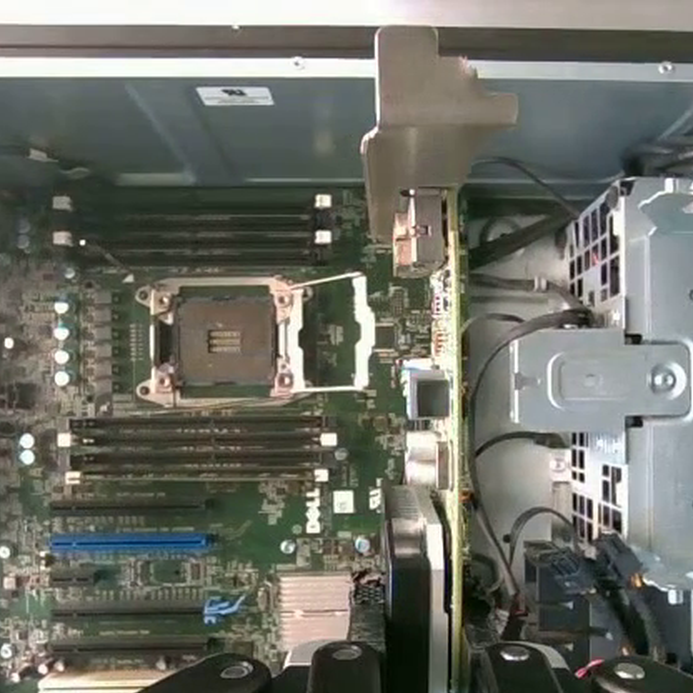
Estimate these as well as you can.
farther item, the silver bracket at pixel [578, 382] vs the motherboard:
the motherboard
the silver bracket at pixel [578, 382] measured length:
3.4 in
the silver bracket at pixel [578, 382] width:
1.9 in
